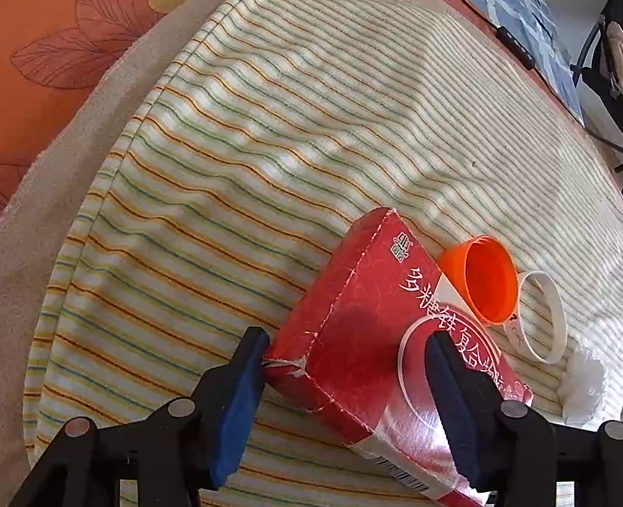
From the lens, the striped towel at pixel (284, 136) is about 16.3 cm away.
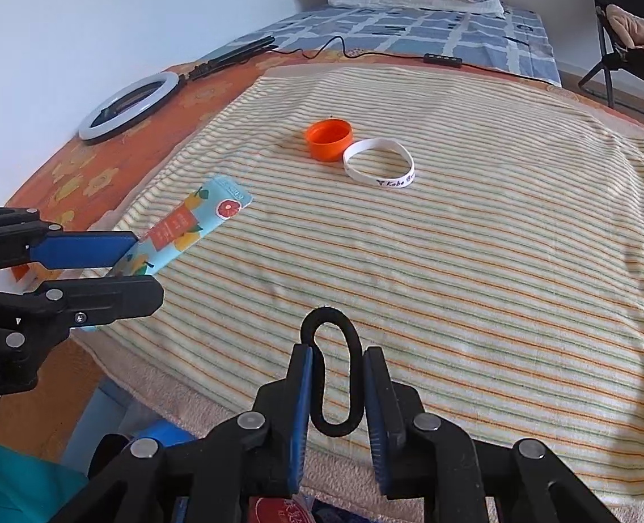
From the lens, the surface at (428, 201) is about 28.1 cm away.
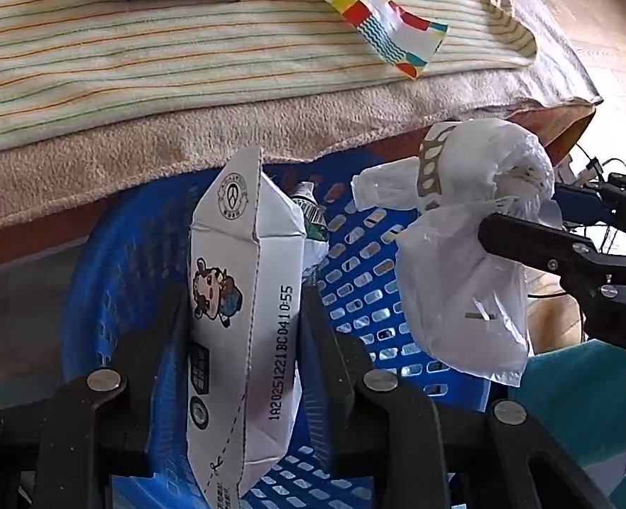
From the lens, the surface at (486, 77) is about 27.6 cm away.
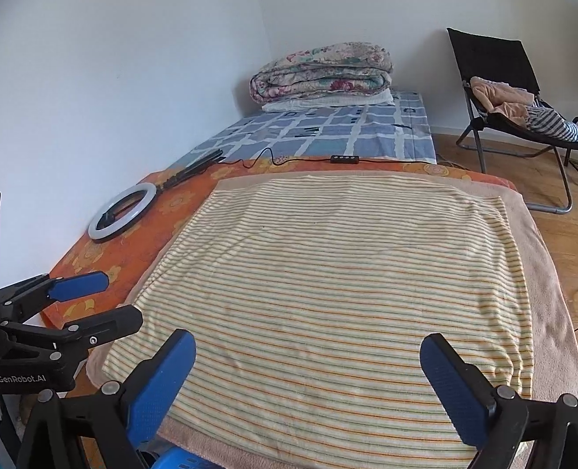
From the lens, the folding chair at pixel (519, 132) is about 63.1 cm away.
